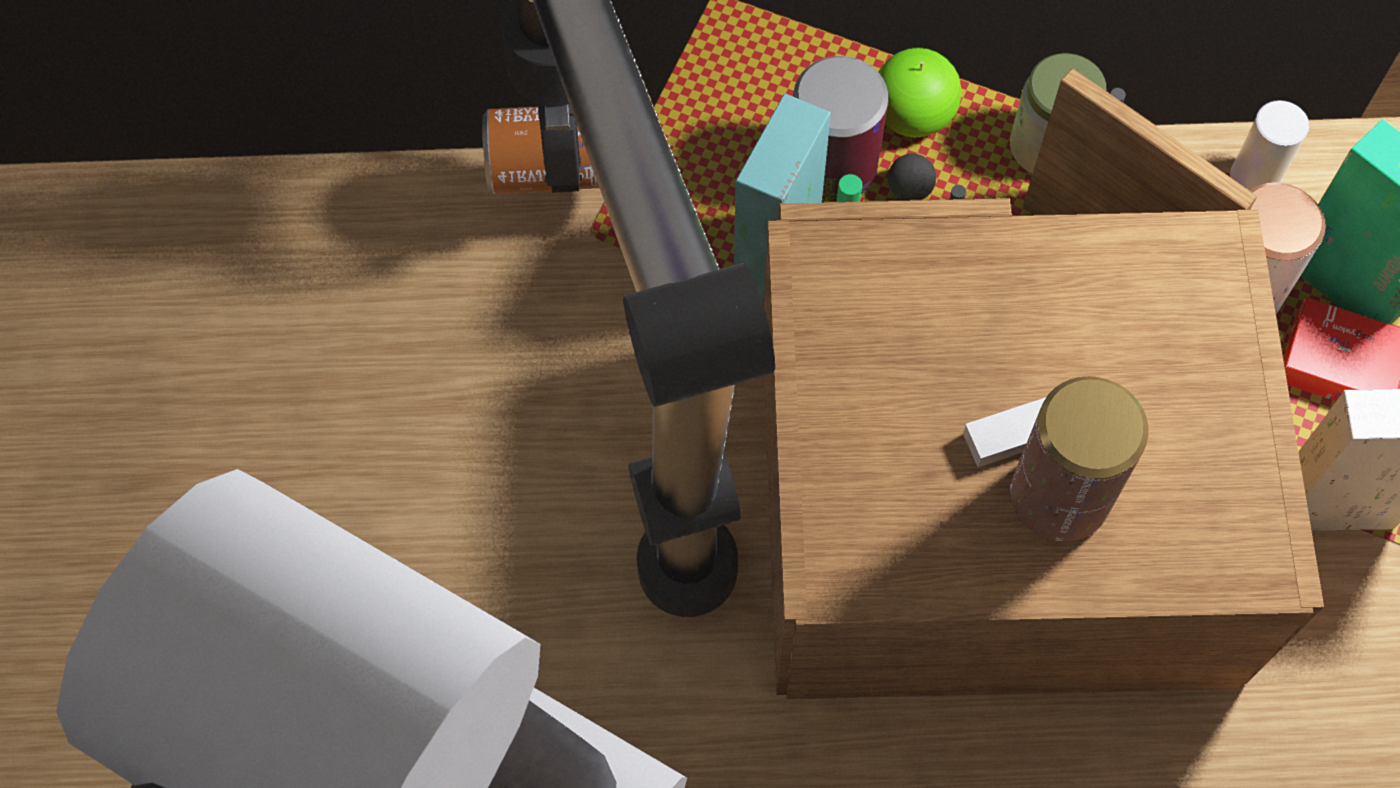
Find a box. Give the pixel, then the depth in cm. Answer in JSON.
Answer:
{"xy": [1340, 352], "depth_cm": 142.5}

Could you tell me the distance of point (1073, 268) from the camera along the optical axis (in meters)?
1.277

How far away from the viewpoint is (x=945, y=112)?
1.497 m

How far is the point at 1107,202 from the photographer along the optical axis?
141.6 cm

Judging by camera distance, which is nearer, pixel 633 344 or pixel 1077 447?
pixel 633 344

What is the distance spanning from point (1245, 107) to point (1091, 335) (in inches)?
38.30

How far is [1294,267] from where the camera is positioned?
1372mm

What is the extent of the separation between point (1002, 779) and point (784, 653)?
0.204m

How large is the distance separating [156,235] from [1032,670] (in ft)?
2.577

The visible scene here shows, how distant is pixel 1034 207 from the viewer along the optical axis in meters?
1.498

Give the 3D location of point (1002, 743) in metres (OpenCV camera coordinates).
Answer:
(0.219, 0.254, 1.334)

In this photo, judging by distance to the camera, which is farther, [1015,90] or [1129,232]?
[1015,90]

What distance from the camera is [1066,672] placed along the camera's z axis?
4.250 feet

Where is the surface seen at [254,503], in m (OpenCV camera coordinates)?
(-0.146, 0.036, 0.602)

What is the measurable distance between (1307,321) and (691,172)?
0.507 m

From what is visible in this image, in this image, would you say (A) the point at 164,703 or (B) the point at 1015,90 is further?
(B) the point at 1015,90

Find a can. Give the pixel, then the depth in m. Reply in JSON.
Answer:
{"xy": [1078, 458], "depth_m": 1.088}

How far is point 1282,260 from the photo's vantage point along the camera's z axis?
4.457 ft

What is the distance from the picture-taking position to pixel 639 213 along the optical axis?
37.43 inches
